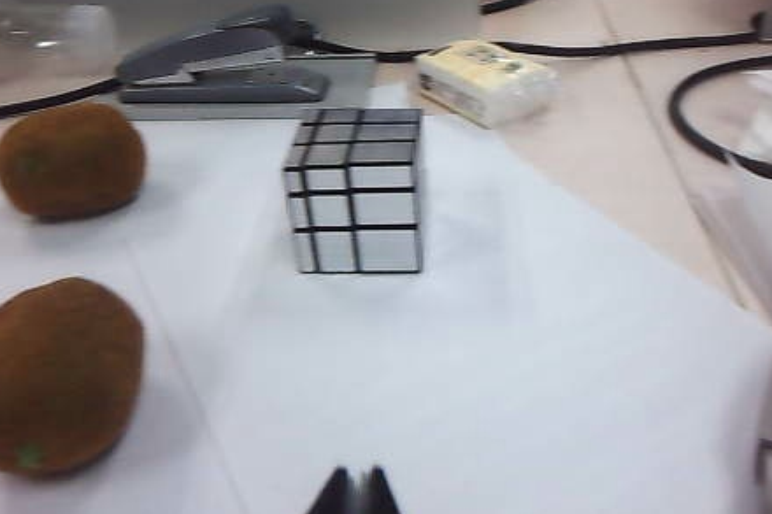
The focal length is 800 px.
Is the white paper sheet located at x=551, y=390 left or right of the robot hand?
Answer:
Right
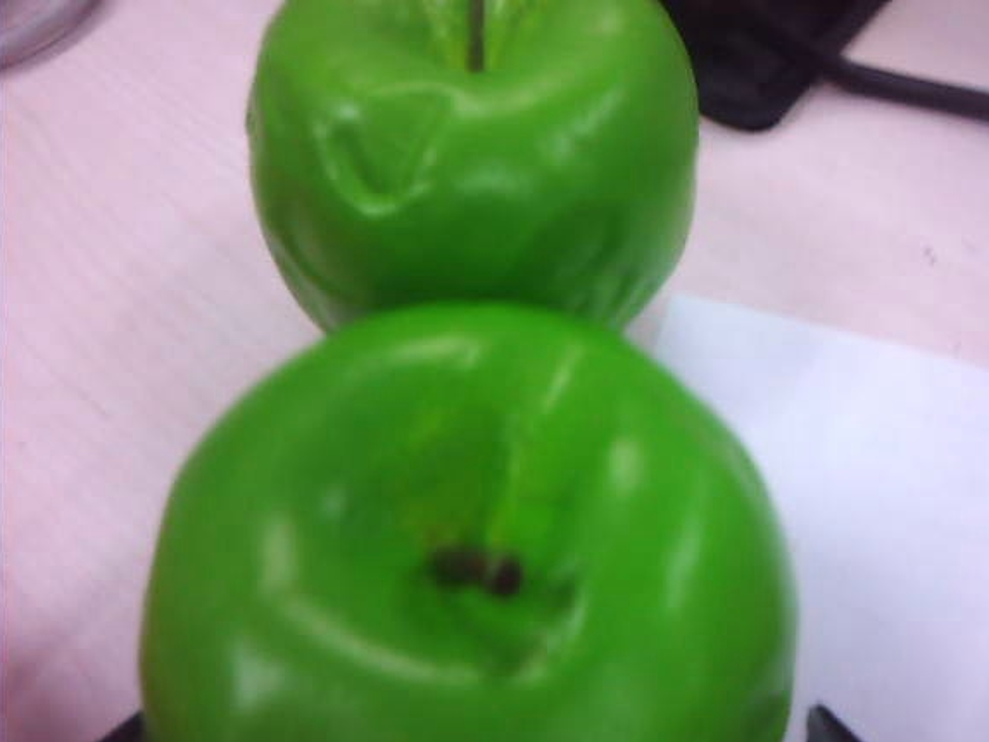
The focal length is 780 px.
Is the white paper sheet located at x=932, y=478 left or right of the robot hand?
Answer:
Right
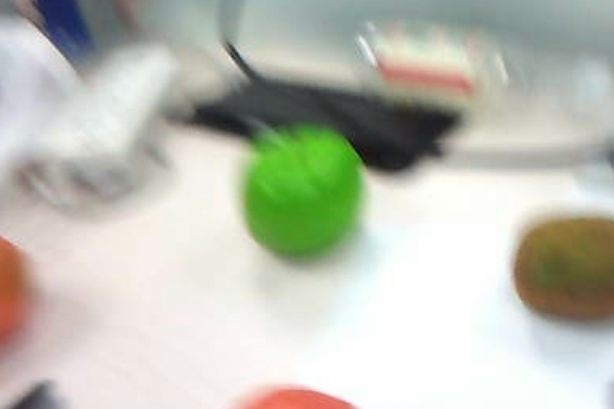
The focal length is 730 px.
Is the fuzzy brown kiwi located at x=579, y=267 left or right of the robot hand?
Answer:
Right
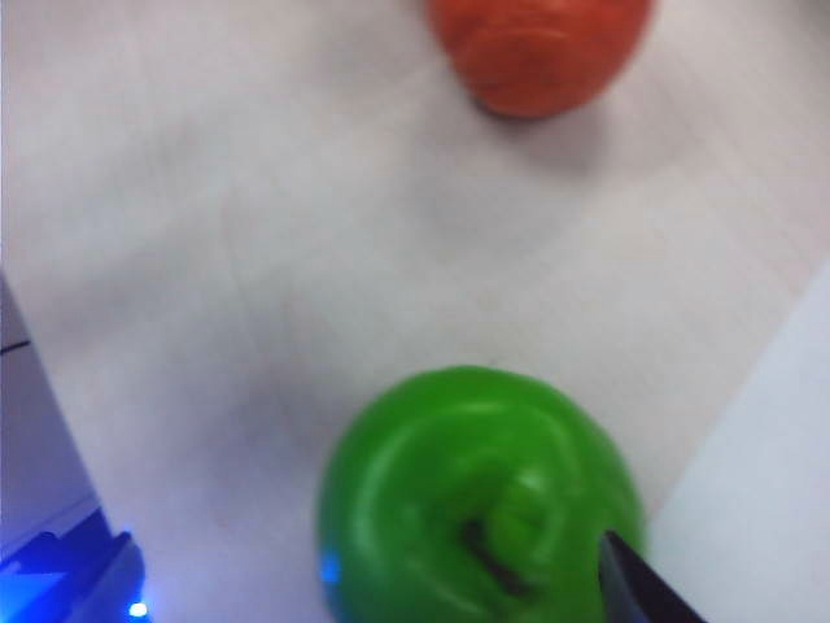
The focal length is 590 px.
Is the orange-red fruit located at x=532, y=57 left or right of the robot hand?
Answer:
Right
